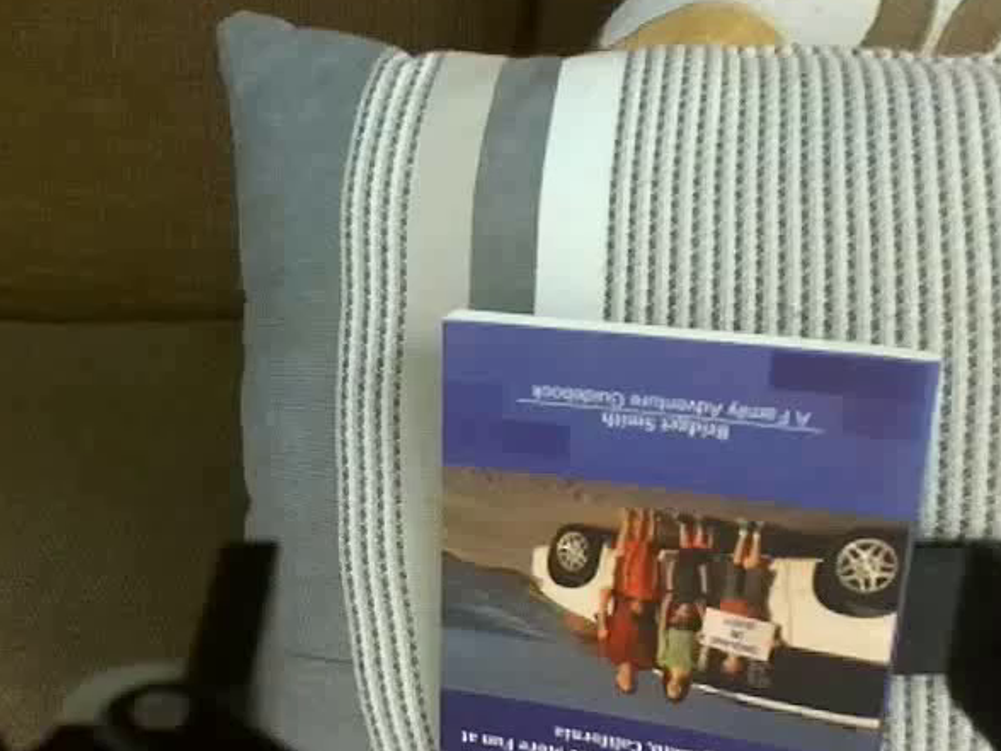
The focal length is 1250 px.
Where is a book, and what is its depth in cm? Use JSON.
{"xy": [680, 464], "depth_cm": 41.1}
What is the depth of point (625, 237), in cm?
43.1
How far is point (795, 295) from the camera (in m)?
0.413
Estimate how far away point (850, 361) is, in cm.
38.0
